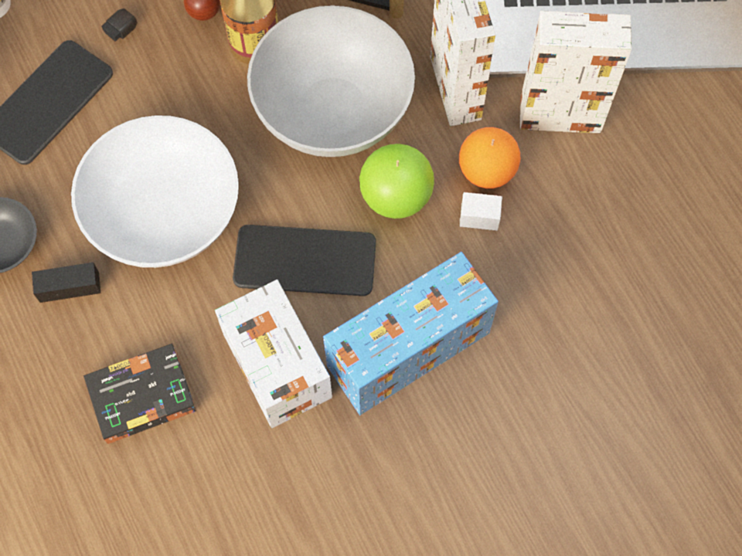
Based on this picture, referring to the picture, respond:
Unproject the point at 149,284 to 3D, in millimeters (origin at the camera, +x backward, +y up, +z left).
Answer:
(-1307, -7, 240)

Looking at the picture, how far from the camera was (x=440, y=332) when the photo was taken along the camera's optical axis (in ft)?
3.874

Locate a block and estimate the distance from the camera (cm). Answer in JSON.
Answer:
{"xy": [66, 282], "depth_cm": 127.8}

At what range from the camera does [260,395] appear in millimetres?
1181

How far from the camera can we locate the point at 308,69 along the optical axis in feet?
4.574

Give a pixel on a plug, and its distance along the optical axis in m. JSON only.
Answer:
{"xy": [120, 25], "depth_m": 1.404}

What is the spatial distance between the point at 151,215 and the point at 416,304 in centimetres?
33.5

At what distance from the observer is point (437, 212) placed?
1338mm

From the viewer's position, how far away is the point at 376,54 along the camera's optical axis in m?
1.380

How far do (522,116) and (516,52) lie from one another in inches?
3.68

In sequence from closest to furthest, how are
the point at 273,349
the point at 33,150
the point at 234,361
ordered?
the point at 273,349
the point at 234,361
the point at 33,150

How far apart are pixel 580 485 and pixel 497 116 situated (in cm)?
43.1

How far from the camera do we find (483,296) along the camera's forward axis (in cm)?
119.4

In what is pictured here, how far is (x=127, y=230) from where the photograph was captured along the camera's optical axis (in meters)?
1.325

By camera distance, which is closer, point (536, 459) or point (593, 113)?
point (536, 459)

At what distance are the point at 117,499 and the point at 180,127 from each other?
41.0cm

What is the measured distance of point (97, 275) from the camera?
4.267ft

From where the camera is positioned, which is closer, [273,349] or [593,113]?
[273,349]

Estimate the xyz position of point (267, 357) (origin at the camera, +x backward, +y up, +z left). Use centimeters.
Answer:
(-119.5, -7.8, 10.2)
